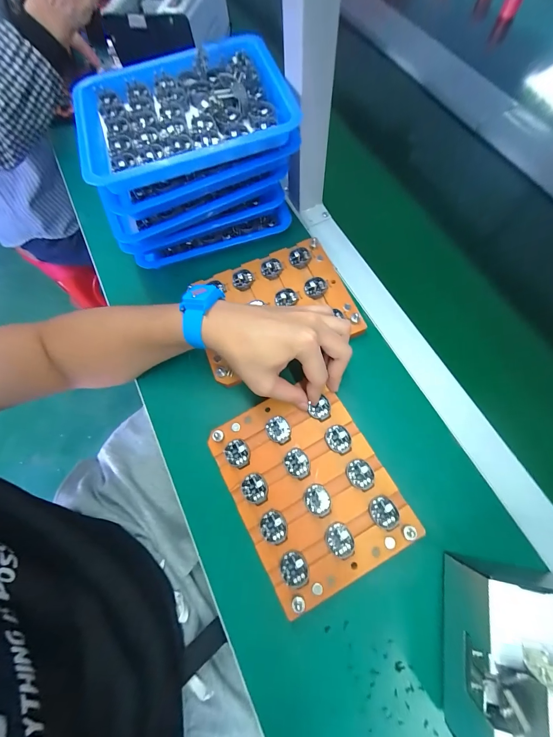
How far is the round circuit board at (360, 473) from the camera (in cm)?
29.9
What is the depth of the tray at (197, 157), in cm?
32.1
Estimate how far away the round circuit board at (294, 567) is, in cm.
27.7
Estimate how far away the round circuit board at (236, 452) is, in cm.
31.6
